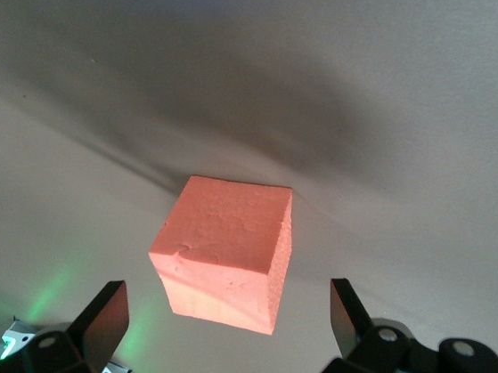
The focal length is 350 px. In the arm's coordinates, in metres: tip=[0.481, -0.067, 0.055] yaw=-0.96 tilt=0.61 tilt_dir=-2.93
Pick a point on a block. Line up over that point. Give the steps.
Block: pixel (226, 252)
Going straight down, the gripper lands at: (232, 278)
Gap right in the image ≈ -0.006 m
Gap up in the image ≈ 0.008 m
Image right, in the arm's axes = (cos(yaw), sin(yaw)) = (cos(-0.96), sin(-0.96)) = (0.574, -0.819)
Image up, in the arm's axes = (-sin(yaw), cos(yaw)) = (0.819, 0.574)
Move = gap right × image right + gap up × image up = -0.006 × (0.574, -0.819) + 0.008 × (0.819, 0.574) = (0.003, 0.010) m
Goal = tip + move = (0.481, -0.067) + (0.003, 0.010) = (0.484, -0.057) m
Distance to move = √(0.003² + 0.010²) = 0.010 m
Lined up to begin with (within 0.02 m)? 0.010 < 0.02, so yes
